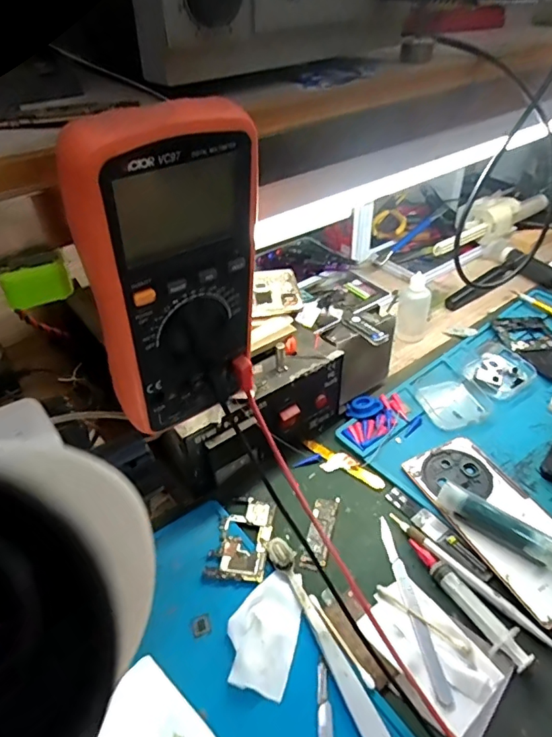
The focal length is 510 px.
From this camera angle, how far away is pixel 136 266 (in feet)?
0.785

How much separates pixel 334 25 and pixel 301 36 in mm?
28

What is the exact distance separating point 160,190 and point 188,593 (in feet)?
0.932

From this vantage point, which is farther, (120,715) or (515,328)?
(515,328)

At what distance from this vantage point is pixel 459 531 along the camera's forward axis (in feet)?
1.344

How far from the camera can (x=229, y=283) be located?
282 millimetres

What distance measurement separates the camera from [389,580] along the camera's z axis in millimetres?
384

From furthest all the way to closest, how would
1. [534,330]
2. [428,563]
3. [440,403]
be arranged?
[534,330] > [440,403] > [428,563]

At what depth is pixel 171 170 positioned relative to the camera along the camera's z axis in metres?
0.224

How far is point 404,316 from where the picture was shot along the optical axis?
0.608 metres

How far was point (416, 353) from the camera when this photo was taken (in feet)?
1.948

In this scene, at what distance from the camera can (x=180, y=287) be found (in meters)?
0.261

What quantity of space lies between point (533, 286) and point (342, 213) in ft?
0.890

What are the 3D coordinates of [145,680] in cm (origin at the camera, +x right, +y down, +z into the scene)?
(-8.4, 20.1, 33.0)

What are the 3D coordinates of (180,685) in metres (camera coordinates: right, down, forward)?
(-0.062, 0.204, 0.329)

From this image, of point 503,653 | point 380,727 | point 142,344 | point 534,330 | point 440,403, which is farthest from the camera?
point 534,330

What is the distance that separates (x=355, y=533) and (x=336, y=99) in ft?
1.041

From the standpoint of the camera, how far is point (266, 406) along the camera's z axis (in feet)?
1.386

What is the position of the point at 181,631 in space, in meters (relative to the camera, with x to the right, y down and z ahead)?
(-0.066, 0.183, 0.356)

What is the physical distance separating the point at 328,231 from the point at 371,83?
0.422 meters

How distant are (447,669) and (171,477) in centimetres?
24.3

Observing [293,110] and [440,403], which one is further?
[440,403]

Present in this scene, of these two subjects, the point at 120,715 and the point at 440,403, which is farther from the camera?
the point at 440,403
